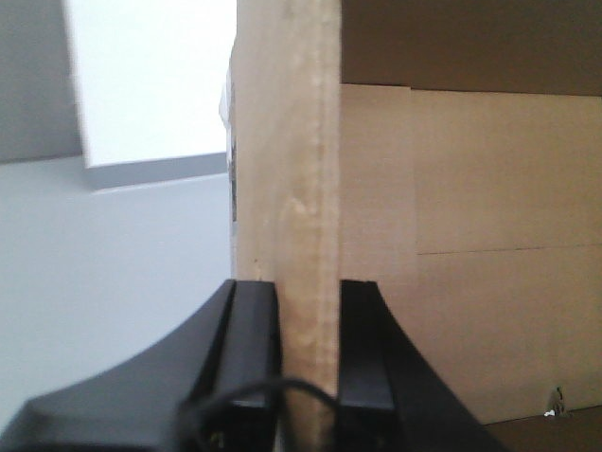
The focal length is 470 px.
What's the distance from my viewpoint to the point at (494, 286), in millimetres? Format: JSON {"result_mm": 372}
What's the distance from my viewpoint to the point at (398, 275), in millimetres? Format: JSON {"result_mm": 354}
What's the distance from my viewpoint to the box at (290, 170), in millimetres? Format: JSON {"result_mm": 87}
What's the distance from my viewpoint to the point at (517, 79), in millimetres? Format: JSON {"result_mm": 345}
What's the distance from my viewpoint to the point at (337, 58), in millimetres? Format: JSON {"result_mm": 78}
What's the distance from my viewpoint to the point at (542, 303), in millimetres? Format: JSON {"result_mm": 385}
